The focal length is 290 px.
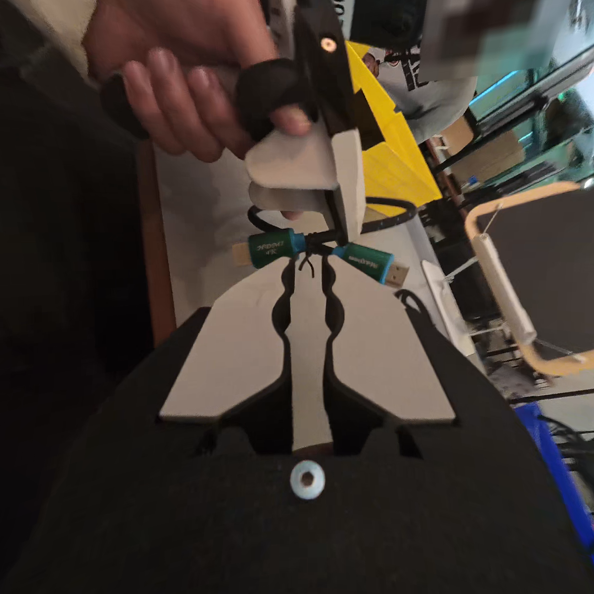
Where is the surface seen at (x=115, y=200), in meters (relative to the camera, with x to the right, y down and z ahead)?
(-0.156, -0.084, 0.249)

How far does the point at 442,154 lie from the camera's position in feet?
8.546

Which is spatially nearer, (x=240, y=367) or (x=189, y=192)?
(x=240, y=367)

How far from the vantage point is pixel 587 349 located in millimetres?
462

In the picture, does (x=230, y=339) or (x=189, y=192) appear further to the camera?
(x=189, y=192)

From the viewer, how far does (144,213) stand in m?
0.195

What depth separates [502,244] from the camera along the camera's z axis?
524mm

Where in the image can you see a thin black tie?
[309,250]

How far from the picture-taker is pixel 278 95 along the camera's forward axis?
0.123 metres

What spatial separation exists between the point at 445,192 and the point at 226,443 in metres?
2.915

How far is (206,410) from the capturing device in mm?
66

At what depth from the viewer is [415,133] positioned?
3.824ft

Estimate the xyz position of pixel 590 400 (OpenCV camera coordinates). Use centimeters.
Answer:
(448.3, 156.8, 424.9)

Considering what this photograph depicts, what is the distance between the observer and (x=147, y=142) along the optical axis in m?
0.208

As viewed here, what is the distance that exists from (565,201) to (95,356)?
0.768 m

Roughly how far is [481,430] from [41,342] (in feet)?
0.793

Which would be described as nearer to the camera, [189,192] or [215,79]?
[215,79]

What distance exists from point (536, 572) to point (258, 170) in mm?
155
